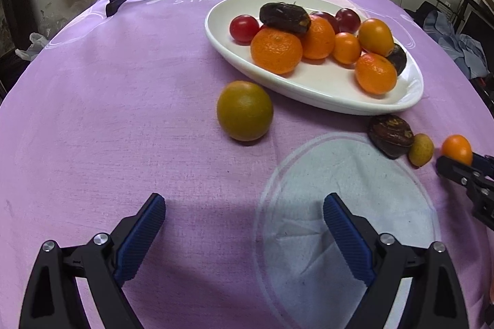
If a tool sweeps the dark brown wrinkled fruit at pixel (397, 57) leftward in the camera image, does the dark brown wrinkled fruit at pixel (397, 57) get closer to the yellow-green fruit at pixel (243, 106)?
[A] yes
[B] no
[A] yes
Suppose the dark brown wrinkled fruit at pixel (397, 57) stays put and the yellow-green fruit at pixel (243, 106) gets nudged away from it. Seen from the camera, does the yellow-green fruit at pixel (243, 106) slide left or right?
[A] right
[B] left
[B] left
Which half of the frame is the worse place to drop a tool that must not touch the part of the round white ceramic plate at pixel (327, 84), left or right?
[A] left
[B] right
[B] right
